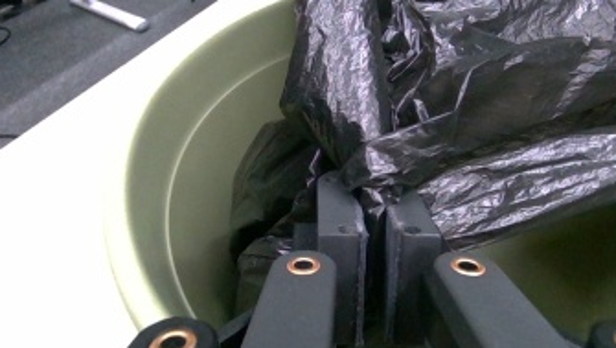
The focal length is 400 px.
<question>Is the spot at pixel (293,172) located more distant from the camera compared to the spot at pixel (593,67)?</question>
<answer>yes</answer>
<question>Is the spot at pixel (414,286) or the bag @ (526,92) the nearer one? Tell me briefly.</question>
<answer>the spot at pixel (414,286)</answer>
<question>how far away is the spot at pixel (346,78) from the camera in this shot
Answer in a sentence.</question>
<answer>That's 11.1 cm.</answer>
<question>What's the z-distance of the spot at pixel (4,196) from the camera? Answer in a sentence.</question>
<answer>I'd say 39.2 cm.</answer>
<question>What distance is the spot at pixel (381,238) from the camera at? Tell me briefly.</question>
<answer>Depth: 8.8 cm.</answer>
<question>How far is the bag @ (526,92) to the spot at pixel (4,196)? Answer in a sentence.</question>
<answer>I'd say 45.3 cm.</answer>
